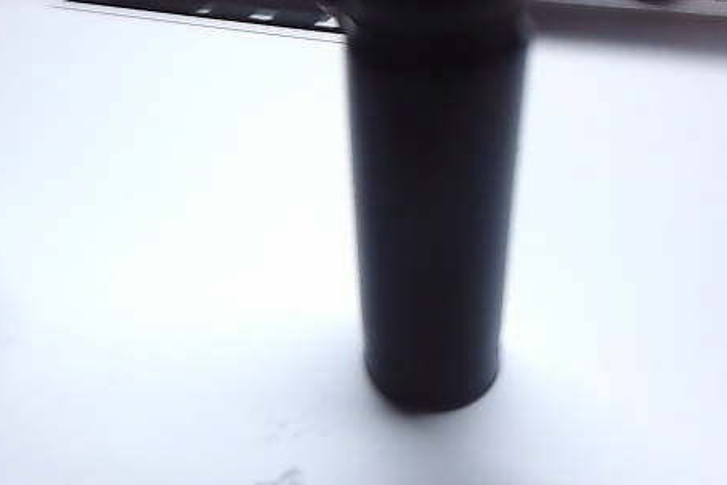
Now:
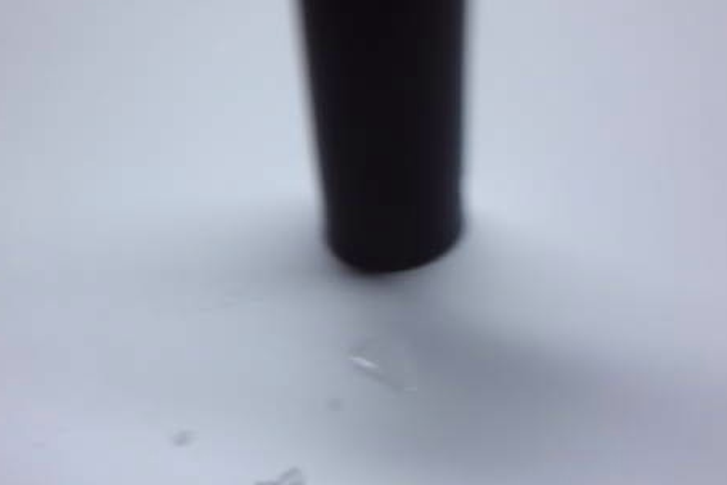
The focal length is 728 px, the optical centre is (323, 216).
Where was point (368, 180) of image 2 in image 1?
[413, 337]
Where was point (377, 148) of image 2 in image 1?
[425, 313]
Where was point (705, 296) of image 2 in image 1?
[725, 471]
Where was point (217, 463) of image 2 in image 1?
out of view
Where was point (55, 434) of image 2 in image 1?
out of view
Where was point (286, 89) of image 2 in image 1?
[329, 185]
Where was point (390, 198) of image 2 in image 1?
[433, 353]
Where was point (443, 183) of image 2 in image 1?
[483, 340]
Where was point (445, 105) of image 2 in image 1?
[491, 279]
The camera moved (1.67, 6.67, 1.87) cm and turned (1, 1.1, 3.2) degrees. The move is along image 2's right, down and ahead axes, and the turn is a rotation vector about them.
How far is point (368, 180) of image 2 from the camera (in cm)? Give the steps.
Match in image 1: (413, 337)
Lens distortion: small
With the camera's turn undone = (413, 337) rotated by (-1, -1.1, -3.2) degrees = (406, 345)
Parallax in y = 345 - 180 = 165 px
Pixels from centre = 345 - 216 = 129 px
Depth = (focal length × move down - pixels from centre × move ahead) / parallax = (728 × 6.67 - 129 × 1.87) / 165 = (4855.76 - 241.23) / 165 = 4614.53 / 165 = 28.0 cm
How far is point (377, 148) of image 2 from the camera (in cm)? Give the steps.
Match in image 1: (425, 313)
Lens distortion: small
With the camera's turn undone = (425, 313) rotated by (-1, -1.1, -3.2) degrees = (417, 320)
Parallax in y = 320 - 148 = 172 px
Pixels from centre = 320 - 216 = 104 px
Depth = (focal length × move down - pixels from centre × move ahead) / parallax = (728 × 6.67 - 104 × 1.87) / 172 = (4855.76 - 194.48) / 172 = 4661.28 / 172 = 27.1 cm
